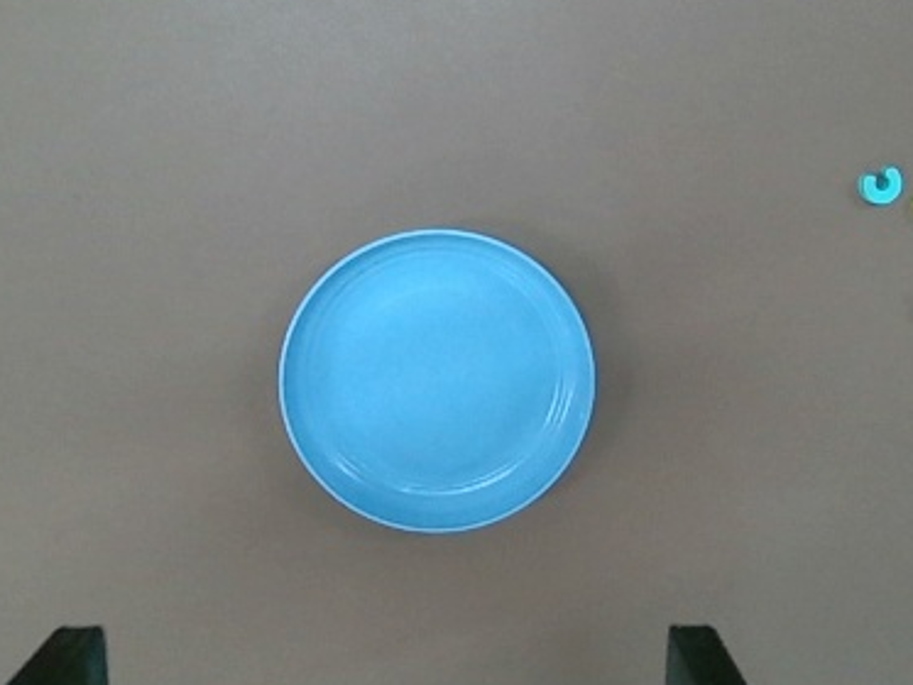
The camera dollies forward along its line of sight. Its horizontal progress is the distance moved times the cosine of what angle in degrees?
76

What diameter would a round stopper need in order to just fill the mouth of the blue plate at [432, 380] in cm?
19

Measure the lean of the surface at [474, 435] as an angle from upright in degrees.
87

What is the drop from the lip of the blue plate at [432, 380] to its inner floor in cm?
2

